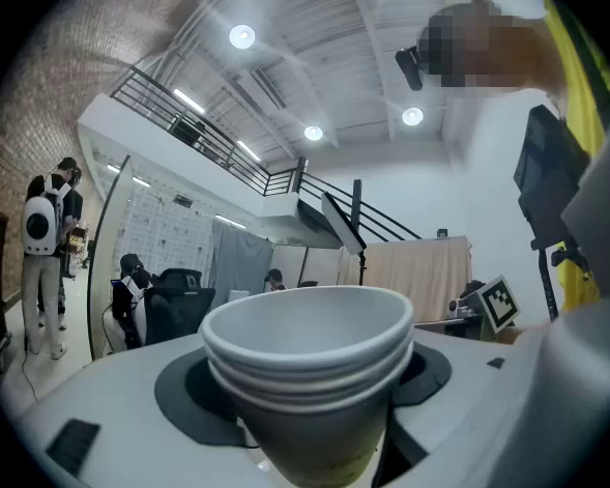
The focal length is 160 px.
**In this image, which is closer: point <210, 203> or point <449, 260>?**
Point <449, 260>

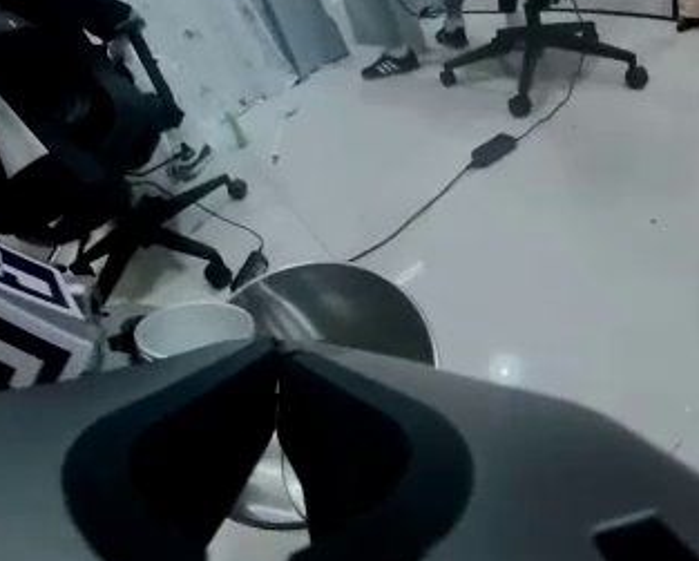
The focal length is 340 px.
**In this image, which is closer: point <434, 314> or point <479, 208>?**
Point <434, 314>

